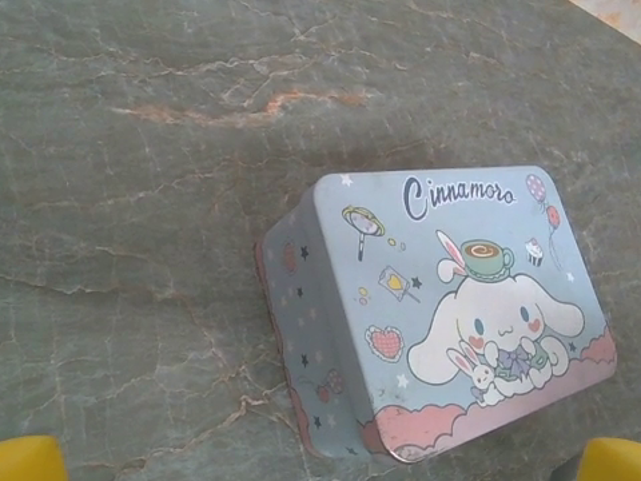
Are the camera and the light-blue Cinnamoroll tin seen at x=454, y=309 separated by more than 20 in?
No.
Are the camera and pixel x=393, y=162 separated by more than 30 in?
No.
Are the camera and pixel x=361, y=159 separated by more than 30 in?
No.
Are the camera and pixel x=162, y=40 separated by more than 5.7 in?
Yes.
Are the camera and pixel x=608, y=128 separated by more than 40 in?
No.
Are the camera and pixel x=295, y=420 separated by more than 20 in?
No.
